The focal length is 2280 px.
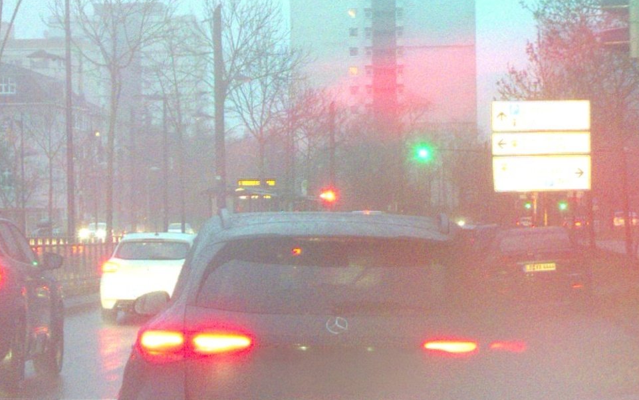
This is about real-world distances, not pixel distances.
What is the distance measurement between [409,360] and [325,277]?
466mm

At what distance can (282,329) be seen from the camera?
8.95 metres

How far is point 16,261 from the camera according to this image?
1932 cm

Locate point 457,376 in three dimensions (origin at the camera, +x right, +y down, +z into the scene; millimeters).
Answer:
(544, 694, 9002)

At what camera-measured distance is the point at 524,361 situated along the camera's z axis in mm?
9050

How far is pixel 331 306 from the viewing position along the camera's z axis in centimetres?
898

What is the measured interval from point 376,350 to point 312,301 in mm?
313

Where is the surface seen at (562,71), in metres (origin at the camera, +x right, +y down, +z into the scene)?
(6.81, -3.57, 63.69)

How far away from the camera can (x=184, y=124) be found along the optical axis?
8978mm

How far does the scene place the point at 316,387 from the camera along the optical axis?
899 cm

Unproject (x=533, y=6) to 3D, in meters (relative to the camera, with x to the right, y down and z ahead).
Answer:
(5.96, -5.33, 63.55)

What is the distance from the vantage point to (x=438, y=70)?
210 ft

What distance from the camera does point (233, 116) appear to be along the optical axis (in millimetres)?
8968

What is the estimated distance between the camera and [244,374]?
29.6 feet
